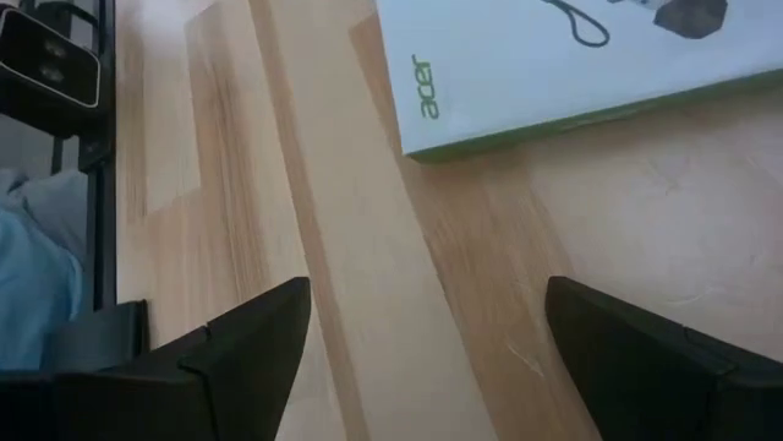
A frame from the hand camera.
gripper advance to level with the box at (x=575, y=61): 19 mm
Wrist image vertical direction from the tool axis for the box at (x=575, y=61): Up
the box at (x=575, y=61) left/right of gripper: Right
